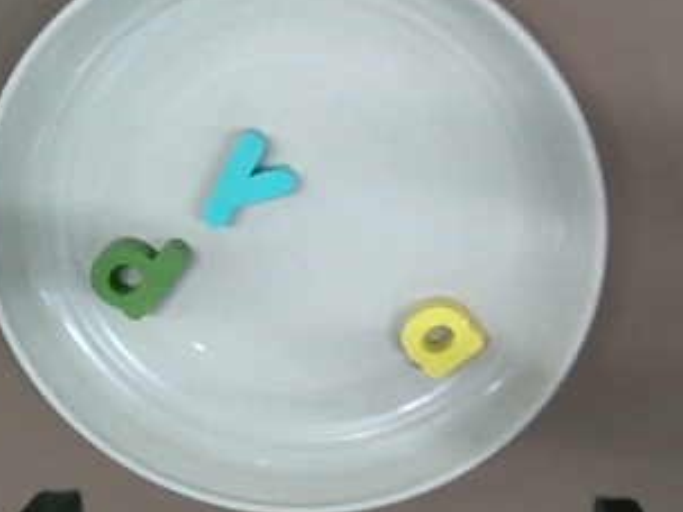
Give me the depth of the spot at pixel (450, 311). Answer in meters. Close to 0.299 meters.
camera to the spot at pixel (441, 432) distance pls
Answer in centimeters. Depth: 31.1 centimeters.
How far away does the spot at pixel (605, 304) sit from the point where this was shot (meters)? Close to 0.304 meters.
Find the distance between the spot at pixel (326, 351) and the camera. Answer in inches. I'd say 12.3 inches.
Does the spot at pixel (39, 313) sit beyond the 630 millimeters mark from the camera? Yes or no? no
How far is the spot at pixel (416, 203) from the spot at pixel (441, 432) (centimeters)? About 8.3 centimeters apart.
